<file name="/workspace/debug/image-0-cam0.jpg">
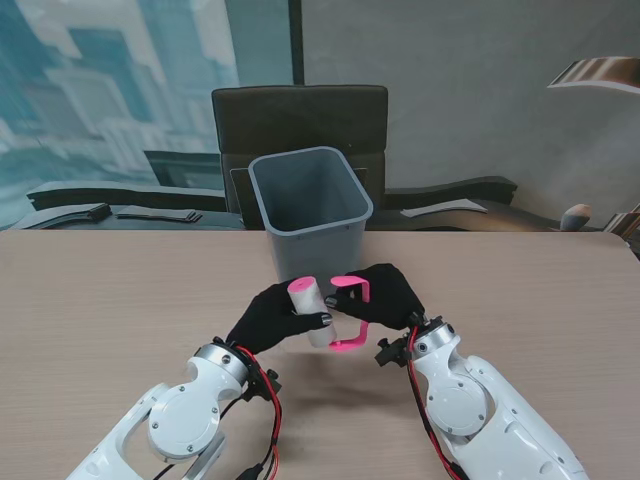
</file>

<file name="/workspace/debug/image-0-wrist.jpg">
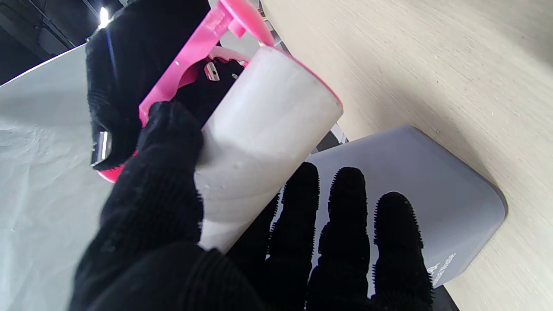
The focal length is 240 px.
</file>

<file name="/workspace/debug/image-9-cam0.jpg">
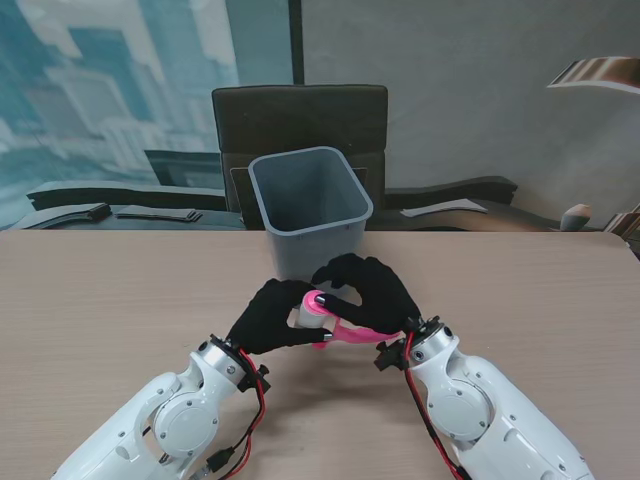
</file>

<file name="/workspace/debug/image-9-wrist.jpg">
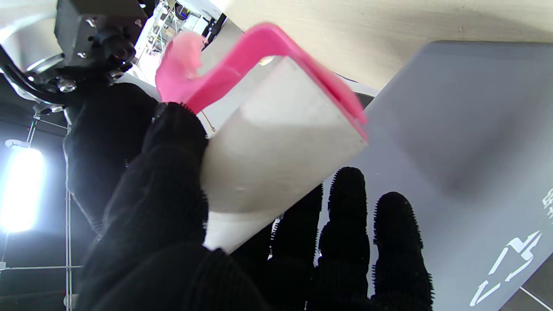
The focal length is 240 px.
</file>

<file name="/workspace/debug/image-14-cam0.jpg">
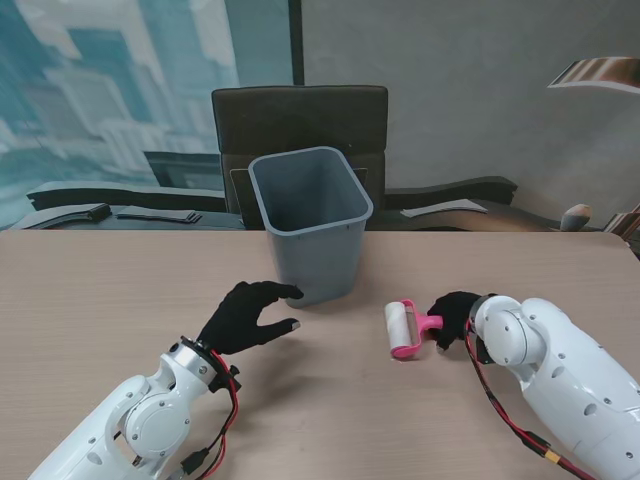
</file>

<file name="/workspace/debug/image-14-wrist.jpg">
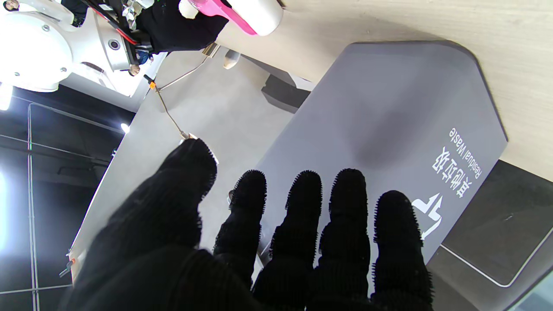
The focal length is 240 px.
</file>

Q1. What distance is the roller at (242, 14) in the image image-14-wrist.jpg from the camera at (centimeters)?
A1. 27.6

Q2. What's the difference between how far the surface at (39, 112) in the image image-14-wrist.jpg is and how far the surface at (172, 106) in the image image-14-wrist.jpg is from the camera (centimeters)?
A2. 326.8

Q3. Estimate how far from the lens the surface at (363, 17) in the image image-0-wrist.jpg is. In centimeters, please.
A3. 30.0

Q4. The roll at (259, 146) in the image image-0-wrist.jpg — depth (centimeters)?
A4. 9.9

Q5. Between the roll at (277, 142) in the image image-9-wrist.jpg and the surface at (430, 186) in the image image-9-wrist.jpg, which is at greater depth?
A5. surface at (430, 186) in the image image-9-wrist.jpg

